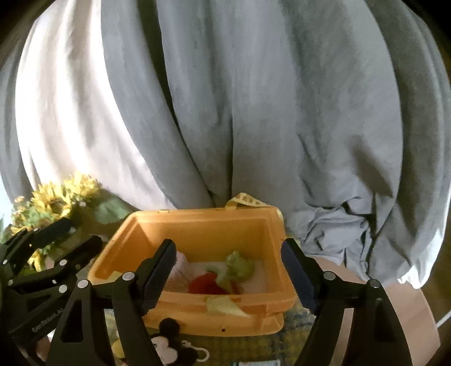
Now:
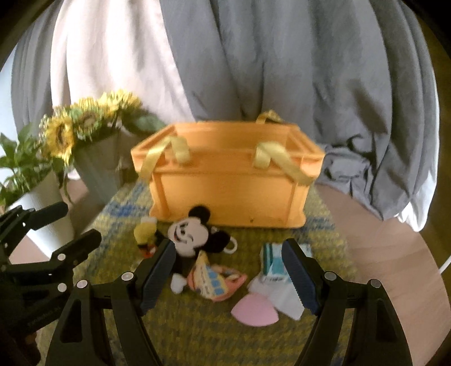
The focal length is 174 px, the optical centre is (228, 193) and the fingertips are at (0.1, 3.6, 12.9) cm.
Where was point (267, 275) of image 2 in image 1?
out of view
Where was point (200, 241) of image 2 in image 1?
[170, 360]
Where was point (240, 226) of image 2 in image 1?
[212, 336]
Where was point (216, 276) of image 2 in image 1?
out of view
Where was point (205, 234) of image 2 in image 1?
[174, 354]
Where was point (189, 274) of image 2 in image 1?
out of view
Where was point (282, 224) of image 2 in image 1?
[256, 332]
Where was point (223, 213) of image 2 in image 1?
[194, 324]
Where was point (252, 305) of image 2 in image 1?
out of view
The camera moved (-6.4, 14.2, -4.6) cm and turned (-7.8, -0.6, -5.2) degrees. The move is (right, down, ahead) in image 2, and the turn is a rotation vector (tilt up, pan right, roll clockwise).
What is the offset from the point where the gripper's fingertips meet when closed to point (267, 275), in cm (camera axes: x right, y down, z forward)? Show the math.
In image 1: out of view, so can't triangulate
Estimated depth ≈ 18.9 cm
Right of the camera ≈ 4.8 cm
Down from the camera ≈ 9.9 cm
From the fingertips = (right, down, depth) - fingertips = (4.8, 9.9, 18.9) - (0.1, 3.6, 12.9) = (4.7, 6.3, 6.0) cm
Is that point where the fingertips would close? no
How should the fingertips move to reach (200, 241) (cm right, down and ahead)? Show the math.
In image 1: (170, 360)
Lens distortion: too large to triangulate
Estimated depth ≈ 22.5 cm
Right of the camera ≈ -3.7 cm
Down from the camera ≈ 6.5 cm
From the fingertips = (right, down, depth) - fingertips = (-3.7, 6.5, 22.5) - (0.1, 3.6, 12.9) = (-3.8, 2.9, 9.6) cm
Is that point where the fingertips would close? no
